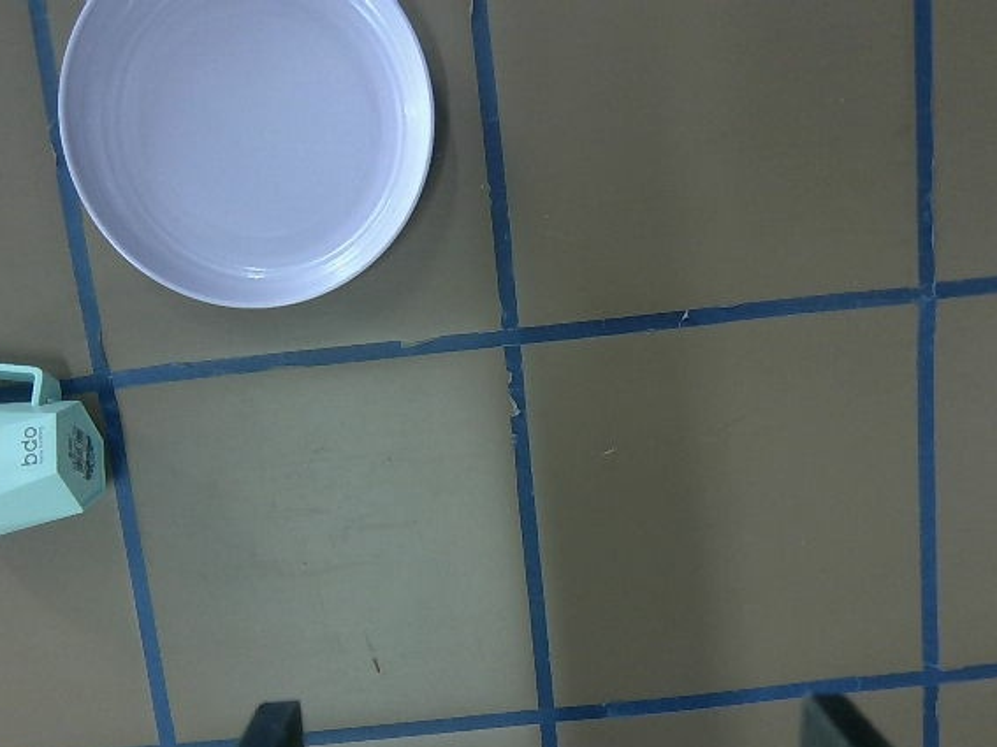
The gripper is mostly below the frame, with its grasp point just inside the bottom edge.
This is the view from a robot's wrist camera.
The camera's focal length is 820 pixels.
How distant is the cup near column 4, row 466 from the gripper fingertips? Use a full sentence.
The separation between the fingertips and the cup near column 4, row 466 measures 0.376 meters.
